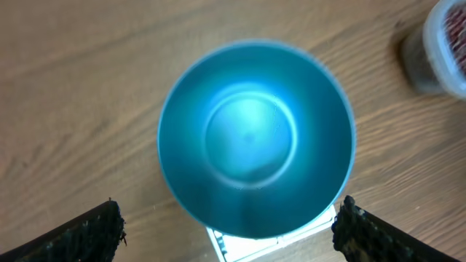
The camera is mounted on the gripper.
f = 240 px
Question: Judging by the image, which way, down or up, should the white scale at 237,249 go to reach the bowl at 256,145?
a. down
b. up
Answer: b. up

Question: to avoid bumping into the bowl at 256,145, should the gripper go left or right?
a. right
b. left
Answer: b. left

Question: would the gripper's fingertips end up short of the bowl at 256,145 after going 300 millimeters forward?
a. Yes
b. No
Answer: b. No

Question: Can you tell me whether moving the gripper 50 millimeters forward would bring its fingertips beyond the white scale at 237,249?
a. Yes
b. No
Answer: b. No

